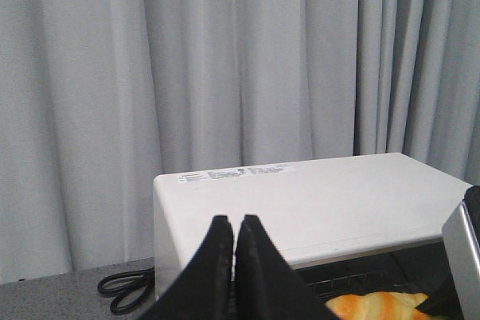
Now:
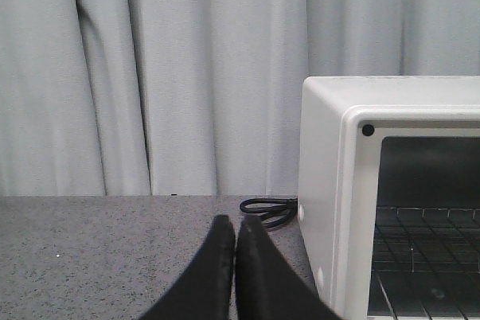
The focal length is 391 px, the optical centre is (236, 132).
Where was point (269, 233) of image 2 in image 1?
[130, 314]
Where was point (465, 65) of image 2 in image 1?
[290, 126]
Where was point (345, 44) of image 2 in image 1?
[191, 112]
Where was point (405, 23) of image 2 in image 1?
[241, 90]
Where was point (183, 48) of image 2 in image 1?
[19, 129]
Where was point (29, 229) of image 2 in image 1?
out of view
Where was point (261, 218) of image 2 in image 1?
[121, 297]
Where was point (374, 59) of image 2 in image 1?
[217, 124]
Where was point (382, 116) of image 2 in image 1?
hidden
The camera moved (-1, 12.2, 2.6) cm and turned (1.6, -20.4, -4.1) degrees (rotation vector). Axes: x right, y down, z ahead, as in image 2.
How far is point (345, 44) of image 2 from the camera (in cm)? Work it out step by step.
Match in image 1: (191, 112)
Lens distortion: small
Without the rotation = (191, 112) rotated by (-1.6, 20.4, 4.1) degrees = (333, 125)
Disparity in y = 125 − 44 = 81 px
Pixels from centre = 125 − 132 = -7 px
Depth = (focal length × move down − pixels from centre × move ahead) ÷ disparity = (391 × 12.2 − (-7) × 2.6) ÷ 81 = (4770.2 − (-18.2)) ÷ 81 = 4788.4 ÷ 81 = 59.1 cm
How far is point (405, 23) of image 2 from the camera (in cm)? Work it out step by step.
Match in image 1: (241, 90)
Lens distortion: small
Without the rotation = (241, 90) rotated by (-1.6, 20.4, 4.1) degrees = (390, 104)
Disparity in y = 104 − 23 = 81 px
Pixels from centre = 104 − 132 = -28 px
Depth = (focal length × move down − pixels from centre × move ahead) ÷ disparity = (391 × 12.2 − (-28) × 2.6) ÷ 81 = (4770.2 − (-72.8)) ÷ 81 = 4843 ÷ 81 = 59.8 cm
